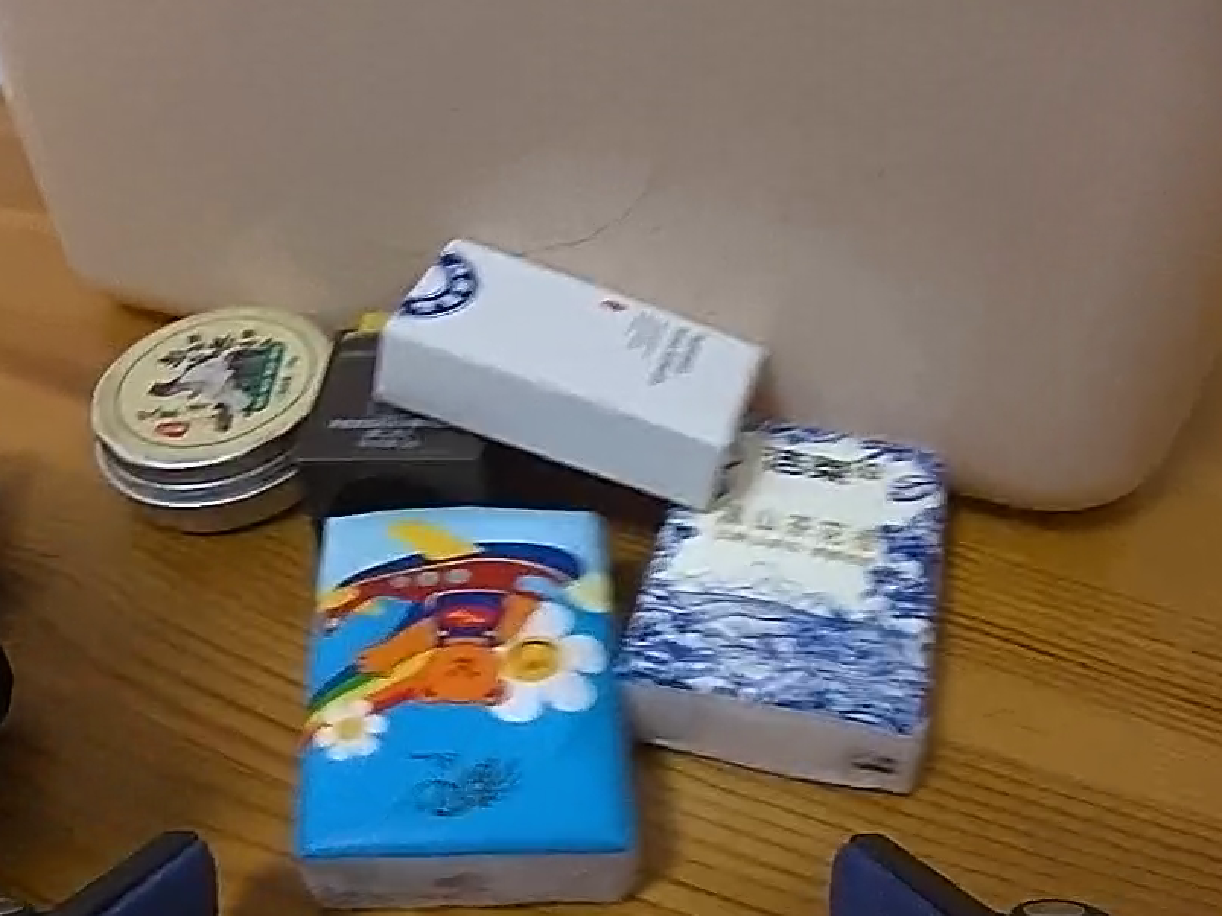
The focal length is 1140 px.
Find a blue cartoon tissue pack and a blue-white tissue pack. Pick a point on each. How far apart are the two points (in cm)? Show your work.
Blue cartoon tissue pack: pixel (461, 706), depth ≈ 16.5 cm
Blue-white tissue pack: pixel (789, 607), depth ≈ 17.4 cm
Difference in the image plane ≈ 5.2 cm
Depth difference = 17.4 − 16.5 = 0.9 cm
Straight-line distance = √(difference in the image plane² + depth difference²) = √(5.2² + 0.9²) = 5.3 cm
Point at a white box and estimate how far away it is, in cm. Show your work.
Location: (569, 372)
Edges: (394, 312), (739, 430)
Span in the image = √((739 − 394)² + (430 − 312)²) = 365 px
Real span ≈ 6.0 cm
Depth = focal length × real span / span in the image = 1140 × 6.0 / 365 = 18.7 cm
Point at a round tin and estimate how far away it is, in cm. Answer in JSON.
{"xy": [204, 419], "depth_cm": 21.7}
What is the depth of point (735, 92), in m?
0.159
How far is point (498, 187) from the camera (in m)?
0.190
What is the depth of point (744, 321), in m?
0.194
